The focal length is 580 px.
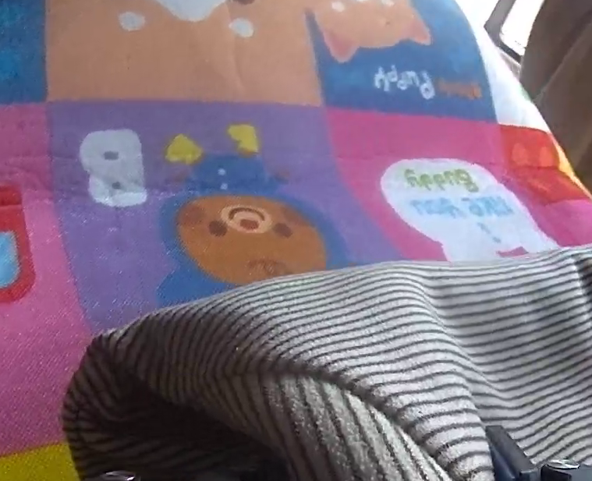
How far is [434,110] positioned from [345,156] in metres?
0.115

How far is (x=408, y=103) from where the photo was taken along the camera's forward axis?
46.3cm

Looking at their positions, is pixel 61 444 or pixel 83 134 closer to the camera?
pixel 61 444

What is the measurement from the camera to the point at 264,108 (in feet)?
1.262

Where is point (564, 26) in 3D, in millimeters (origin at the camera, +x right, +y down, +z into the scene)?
(509, -438, 1020)

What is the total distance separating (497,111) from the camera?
1.712ft

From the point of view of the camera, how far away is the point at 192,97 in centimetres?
35.5

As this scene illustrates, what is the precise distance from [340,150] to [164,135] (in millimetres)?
132

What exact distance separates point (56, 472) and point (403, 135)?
35.6cm

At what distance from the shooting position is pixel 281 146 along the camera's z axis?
0.384m

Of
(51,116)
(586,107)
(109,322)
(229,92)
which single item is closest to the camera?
(109,322)

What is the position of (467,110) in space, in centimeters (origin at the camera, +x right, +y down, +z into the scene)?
(14.9, -11.8, 49.8)

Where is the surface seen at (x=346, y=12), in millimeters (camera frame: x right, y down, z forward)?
(35, -187, 454)

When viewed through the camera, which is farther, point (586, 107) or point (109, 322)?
point (586, 107)

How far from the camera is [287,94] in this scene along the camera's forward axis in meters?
0.399

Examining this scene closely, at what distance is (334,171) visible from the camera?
403 millimetres

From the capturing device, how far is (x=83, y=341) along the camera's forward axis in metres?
0.227

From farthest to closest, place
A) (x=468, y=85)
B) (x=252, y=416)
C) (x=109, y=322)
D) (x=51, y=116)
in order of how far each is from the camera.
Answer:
(x=468, y=85) > (x=51, y=116) > (x=109, y=322) > (x=252, y=416)

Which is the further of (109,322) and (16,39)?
(16,39)

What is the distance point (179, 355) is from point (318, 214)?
9.51 inches

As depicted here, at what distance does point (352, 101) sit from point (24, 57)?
0.236 meters

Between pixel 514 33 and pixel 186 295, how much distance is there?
2.901 meters

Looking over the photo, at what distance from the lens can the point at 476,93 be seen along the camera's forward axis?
0.512m
